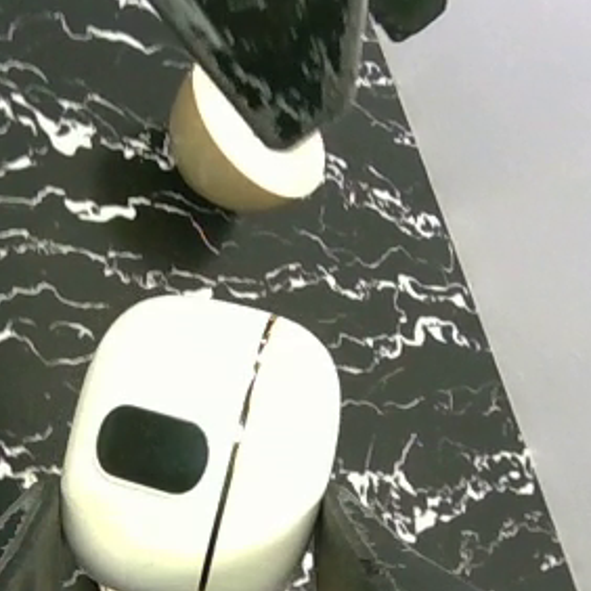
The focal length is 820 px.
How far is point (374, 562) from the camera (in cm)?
10.0
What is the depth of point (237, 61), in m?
0.100
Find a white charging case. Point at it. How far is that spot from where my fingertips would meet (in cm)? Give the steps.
Where the fingertips would meet: at (191, 497), depth: about 14.9 cm
White charging case: at (204, 424), depth: about 13.1 cm
Forward = object depth - fingertip depth = 13.1 - 14.9 = -1.8 cm
Right of the fingertips: about 0.2 cm
Down from the fingertips: about -1.4 cm
Distance = sqrt(forward^2 + right^2 + down^2) = sqrt((-1.8)^2 + 0.2^2 + (-1.4)^2) = 2.3 cm
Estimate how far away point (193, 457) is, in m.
0.131
